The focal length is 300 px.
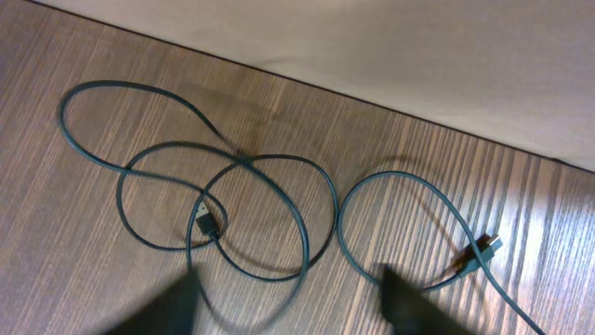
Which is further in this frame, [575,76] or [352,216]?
[352,216]

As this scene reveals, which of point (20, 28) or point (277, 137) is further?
point (20, 28)

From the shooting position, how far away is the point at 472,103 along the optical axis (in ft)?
0.731

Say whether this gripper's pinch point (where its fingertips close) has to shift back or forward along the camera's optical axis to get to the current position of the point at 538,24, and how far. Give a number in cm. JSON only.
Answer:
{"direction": "forward", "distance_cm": 4.0}

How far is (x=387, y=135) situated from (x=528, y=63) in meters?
0.130

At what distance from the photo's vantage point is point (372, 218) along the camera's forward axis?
0.273 metres

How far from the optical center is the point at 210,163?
286 mm

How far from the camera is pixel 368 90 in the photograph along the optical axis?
0.860 ft

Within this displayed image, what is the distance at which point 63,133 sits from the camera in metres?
0.297

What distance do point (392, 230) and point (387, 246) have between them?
1.5cm

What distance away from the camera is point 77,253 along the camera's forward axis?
0.280 metres

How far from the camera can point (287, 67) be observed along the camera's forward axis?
27.1 centimetres

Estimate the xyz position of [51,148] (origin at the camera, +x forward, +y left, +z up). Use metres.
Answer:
(0.295, 0.240, 0.018)

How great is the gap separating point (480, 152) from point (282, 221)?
0.634 ft

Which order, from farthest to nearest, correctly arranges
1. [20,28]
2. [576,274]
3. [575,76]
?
[20,28] → [576,274] → [575,76]

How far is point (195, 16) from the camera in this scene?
234mm

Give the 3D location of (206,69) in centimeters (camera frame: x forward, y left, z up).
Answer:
(29.9, 8.7, 9.7)

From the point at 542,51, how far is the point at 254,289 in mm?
260

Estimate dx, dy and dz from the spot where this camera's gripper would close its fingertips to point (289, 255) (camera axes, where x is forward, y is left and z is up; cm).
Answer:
(17.7, 0.4, -4.5)

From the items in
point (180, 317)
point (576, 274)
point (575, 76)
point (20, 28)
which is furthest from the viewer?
point (20, 28)

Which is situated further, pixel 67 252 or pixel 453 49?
pixel 67 252

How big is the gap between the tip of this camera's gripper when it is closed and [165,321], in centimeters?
4.3

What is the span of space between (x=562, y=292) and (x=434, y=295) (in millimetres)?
109

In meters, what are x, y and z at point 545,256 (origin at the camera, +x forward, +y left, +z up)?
(0.263, -0.221, -0.079)

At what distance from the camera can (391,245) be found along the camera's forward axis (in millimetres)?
269

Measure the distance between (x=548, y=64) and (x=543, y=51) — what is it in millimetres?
12

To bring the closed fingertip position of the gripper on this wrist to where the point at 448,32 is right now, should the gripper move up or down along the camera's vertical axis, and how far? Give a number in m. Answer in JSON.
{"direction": "up", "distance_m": 0.106}
